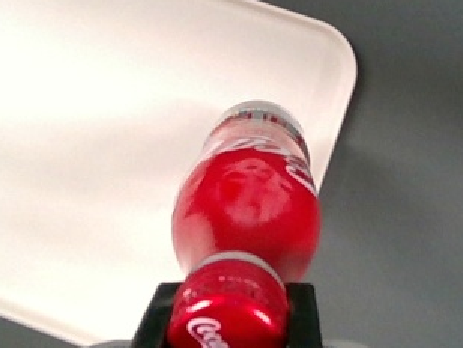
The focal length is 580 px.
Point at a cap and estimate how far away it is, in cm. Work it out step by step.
Pixel: (229, 320)
Opposite edges: (170, 322), (286, 331)
Span in pixels = sqrt((286 - 170)^2 + (331 - 322)^2) = 116 px
Actual span: about 2.5 cm
Depth = focal length * actual span / span in pixels = 580 * 2.5 / 116 = 12.5 cm
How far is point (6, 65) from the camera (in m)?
0.41
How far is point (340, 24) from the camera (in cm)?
39.2
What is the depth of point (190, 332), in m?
0.12
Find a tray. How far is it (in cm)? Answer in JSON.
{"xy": [14, 89], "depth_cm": 40.6}
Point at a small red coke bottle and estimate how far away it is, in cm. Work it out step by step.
Pixel: (248, 210)
Opposite edges: (174, 232), (305, 269)
Span in pixels = sqrt((305 - 174)^2 + (269 - 232)^2) = 136 px
Actual span: about 4.1 cm
Depth = focal length * actual span / span in pixels = 580 * 4.1 / 136 = 17.5 cm
